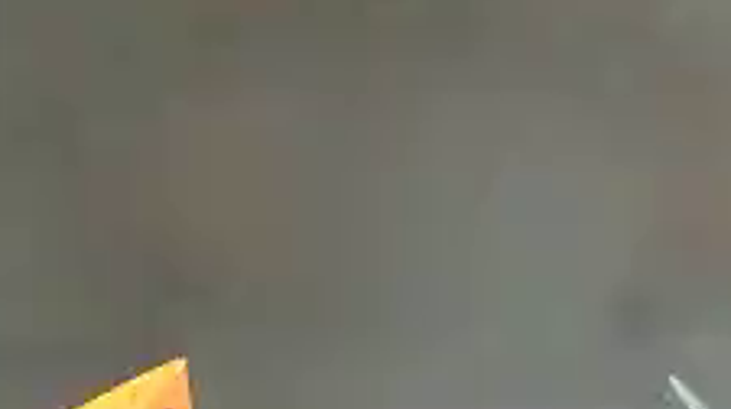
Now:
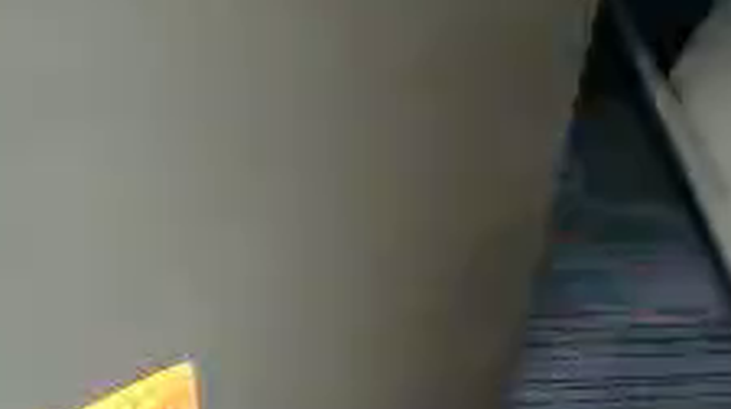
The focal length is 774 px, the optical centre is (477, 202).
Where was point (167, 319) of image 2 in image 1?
out of view
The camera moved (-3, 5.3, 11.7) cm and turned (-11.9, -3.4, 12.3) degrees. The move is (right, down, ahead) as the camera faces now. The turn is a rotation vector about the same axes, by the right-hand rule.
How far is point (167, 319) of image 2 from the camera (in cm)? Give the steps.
In image 1: out of view, so can't triangulate
Estimated depth ≈ 54.8 cm
